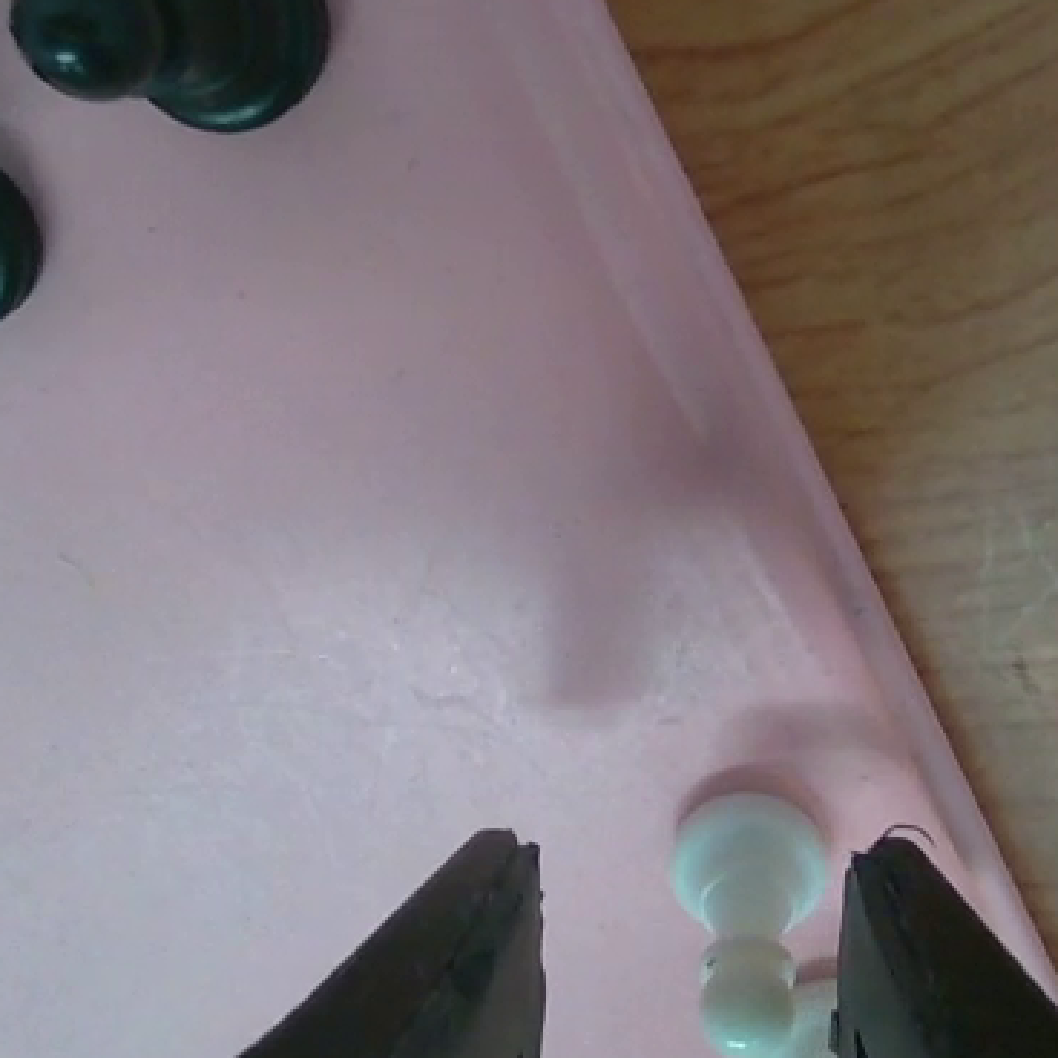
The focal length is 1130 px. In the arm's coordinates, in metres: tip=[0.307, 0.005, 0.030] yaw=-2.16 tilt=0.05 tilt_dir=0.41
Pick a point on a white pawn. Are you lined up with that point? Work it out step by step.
White pawn: at (748, 849)
Spot straight below the gripper: (710, 769)
Gap right in the picture ≈ 0.004 m
Gap up in the picture ≈ -0.004 m
Picture right, in the arm's axes = (cos(yaw), sin(yaw)) = (cos(-2.16), sin(-2.16)) = (-0.556, -0.831)
Picture up, in the arm's axes = (-sin(yaw), cos(yaw)) = (0.831, -0.556)
Move = gap right × picture right + gap up × picture up = 0.004 × (-0.556, -0.831) + (-0.004) × (0.831, -0.556) = (-0.006, -0.001) m
Target = tip + move = (0.307, 0.005) + (-0.006, -0.001) = (0.301, 0.004) m
Distance to move = √((-0.006)² + (-0.001)²) = 0.006 m
Lined up (within 0.02 m)? 0.006 < 0.02, so yes
